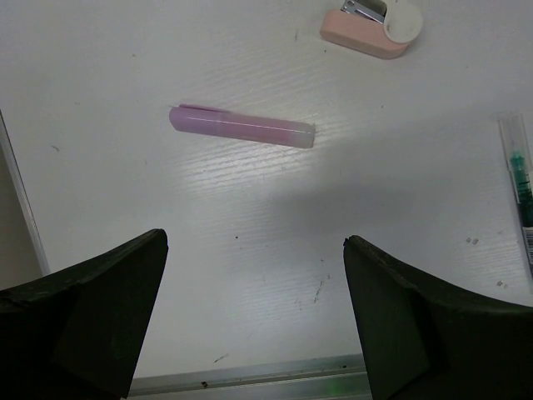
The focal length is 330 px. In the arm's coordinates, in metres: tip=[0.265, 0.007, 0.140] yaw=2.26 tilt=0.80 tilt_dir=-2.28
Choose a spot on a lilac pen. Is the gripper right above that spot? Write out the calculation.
Lilac pen: pixel (241, 127)
Spot straight below the gripper: (286, 208)
Error right in the image ≈ -0.035 m
Error up in the image ≈ 0.065 m
Image right, in the arm's axes = (cos(yaw), sin(yaw)) = (cos(2.26), sin(2.26)) = (-0.636, 0.772)
Image up, in the arm's axes = (-sin(yaw), cos(yaw)) = (-0.772, -0.636)
Move = error right * image right + error up * image up = -0.035 * (-0.636, 0.772) + 0.065 * (-0.772, -0.636) = (-0.028, -0.068) m
New position = tip + move = (0.265, 0.007) + (-0.028, -0.068) = (0.237, -0.061) m
Distance to move = sqrt((-0.028)^2 + (-0.068)^2) = 0.074 m
Lined up (within 0.02 m)? 0.074 >= 0.02, so no
